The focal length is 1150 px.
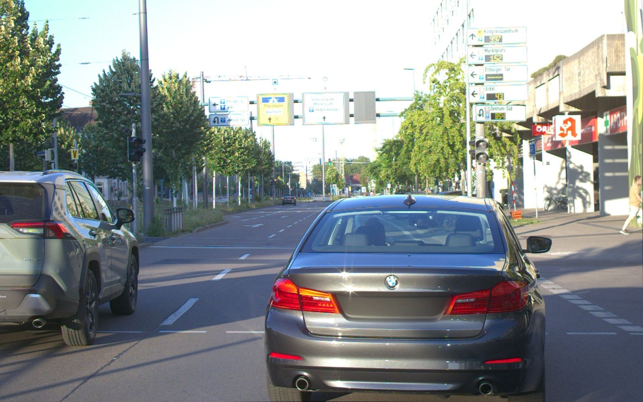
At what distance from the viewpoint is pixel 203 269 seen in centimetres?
2162

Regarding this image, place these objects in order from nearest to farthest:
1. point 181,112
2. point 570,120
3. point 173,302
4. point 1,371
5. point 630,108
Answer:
point 1,371 < point 173,302 < point 630,108 < point 570,120 < point 181,112

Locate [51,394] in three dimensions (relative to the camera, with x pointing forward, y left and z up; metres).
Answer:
(8.44, 1.97, -1.44)

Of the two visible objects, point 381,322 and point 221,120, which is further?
point 221,120

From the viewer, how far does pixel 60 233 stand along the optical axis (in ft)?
32.6

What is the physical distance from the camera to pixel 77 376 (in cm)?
926

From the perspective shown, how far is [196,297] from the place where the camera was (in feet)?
51.1

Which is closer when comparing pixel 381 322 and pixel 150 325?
pixel 381 322

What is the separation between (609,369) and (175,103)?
46.2 meters

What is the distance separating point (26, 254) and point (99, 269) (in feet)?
4.21

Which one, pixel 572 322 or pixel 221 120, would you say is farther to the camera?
pixel 221 120

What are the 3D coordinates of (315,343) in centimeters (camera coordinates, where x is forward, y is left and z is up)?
(675, 2, -86)

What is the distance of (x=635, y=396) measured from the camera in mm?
8633

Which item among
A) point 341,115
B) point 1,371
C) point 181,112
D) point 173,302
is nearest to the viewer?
point 1,371

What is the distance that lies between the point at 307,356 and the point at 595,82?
39146 mm

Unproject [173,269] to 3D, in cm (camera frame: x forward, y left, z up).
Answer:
(2158, 274, -135)

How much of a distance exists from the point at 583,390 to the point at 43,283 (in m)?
4.57

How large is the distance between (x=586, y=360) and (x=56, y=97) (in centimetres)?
2103

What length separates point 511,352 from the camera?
21.3 ft

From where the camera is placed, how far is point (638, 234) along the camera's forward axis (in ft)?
110

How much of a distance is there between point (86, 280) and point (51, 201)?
0.79 metres

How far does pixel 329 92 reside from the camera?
68.1 m

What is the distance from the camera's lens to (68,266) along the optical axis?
10036mm
